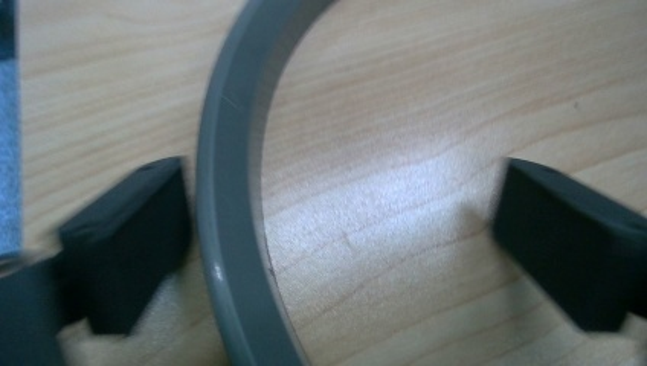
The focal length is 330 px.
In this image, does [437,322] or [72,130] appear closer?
[437,322]

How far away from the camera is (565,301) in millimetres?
68

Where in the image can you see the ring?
(229, 229)

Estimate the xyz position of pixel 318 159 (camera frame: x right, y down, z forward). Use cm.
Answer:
(-0.2, -0.8, 10.8)

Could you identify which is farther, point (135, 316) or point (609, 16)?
point (609, 16)

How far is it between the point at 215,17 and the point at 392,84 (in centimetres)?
7.6

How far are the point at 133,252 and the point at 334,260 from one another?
52mm

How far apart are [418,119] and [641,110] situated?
82 millimetres

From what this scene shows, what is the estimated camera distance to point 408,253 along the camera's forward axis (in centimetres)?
9.6

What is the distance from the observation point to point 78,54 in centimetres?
12.3

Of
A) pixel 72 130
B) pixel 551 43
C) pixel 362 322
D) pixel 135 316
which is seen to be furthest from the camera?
pixel 551 43

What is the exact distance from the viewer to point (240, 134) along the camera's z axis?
89mm

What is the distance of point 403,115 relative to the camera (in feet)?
0.378

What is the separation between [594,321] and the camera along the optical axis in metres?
0.062

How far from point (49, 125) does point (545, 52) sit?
0.183 metres

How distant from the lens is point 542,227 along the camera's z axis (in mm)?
73

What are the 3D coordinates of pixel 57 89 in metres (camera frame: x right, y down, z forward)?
(-0.094, -0.033, 0.116)

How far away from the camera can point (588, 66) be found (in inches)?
4.97
